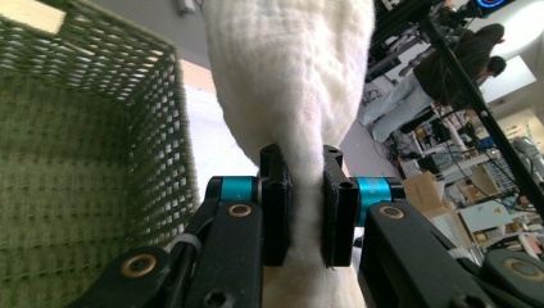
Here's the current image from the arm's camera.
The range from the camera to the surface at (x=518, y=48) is 4.07 m.
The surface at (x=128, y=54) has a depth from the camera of 0.28 m.
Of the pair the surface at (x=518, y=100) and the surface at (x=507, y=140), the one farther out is the surface at (x=518, y=100).
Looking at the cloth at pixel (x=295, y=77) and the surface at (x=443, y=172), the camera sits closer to the cloth at pixel (x=295, y=77).
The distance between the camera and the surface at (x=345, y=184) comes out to 0.08 m.
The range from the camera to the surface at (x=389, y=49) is 3.72 m.
